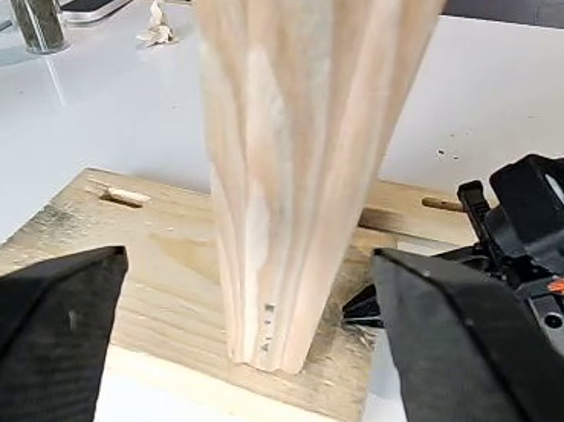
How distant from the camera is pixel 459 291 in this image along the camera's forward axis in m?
0.071

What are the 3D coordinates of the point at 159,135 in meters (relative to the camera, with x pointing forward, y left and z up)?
(0.402, 0.108, 0.066)

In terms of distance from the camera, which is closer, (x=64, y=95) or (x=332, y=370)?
(x=332, y=370)

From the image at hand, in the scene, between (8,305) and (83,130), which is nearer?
(8,305)

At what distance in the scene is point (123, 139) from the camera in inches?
15.52

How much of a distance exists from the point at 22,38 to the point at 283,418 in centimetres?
57.5

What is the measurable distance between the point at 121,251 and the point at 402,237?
23.9cm

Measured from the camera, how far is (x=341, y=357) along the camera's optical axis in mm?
213

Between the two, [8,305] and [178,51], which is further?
[178,51]

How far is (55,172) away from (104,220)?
11.6 cm

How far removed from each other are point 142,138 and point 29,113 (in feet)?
0.408

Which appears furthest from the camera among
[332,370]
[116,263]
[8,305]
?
[332,370]

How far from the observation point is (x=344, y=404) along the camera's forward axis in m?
0.196

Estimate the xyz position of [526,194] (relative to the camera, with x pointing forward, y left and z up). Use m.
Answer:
(0.205, -0.102, 0.006)

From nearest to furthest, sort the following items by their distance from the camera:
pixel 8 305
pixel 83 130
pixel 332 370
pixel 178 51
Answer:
1. pixel 8 305
2. pixel 332 370
3. pixel 83 130
4. pixel 178 51

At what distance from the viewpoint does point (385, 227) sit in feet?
1.002

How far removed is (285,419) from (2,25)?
2.065 feet

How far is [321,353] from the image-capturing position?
0.214 metres

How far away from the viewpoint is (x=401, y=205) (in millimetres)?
306

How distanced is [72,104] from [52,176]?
120mm

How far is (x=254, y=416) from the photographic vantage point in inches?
8.23

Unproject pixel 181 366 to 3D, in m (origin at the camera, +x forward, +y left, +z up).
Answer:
(0.203, 0.045, -0.070)

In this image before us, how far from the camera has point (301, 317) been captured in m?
0.174
